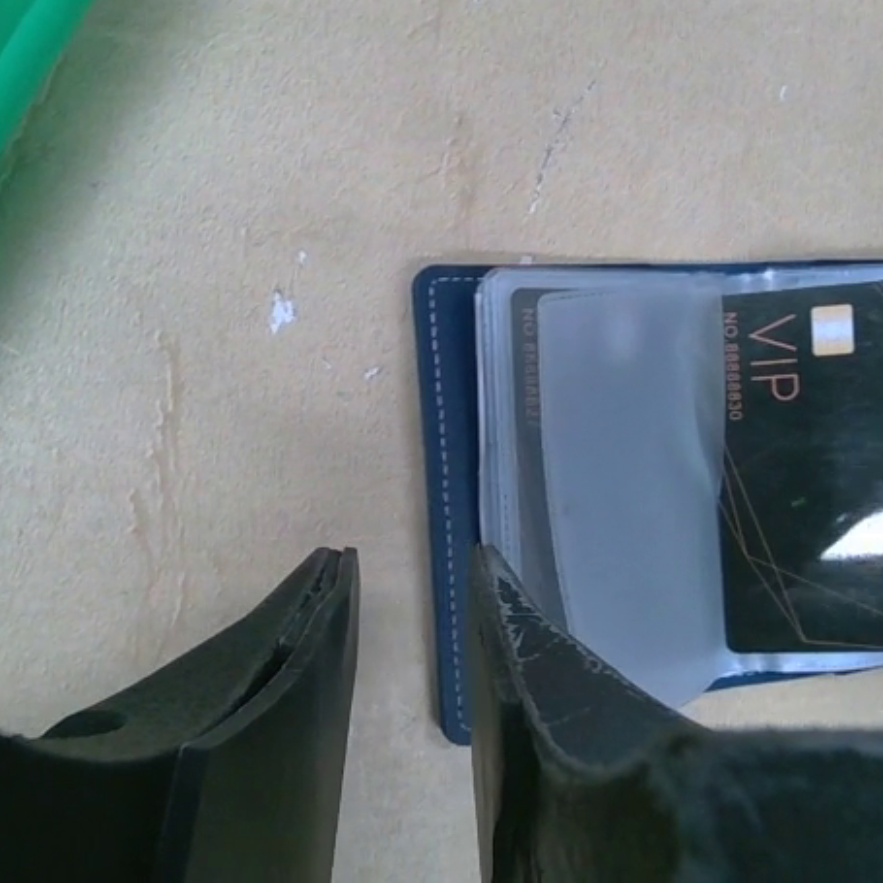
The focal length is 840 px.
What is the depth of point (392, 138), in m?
0.18
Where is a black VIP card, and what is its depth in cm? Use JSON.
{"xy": [843, 563], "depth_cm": 19.1}
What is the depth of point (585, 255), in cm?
19.4
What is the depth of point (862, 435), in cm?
19.2
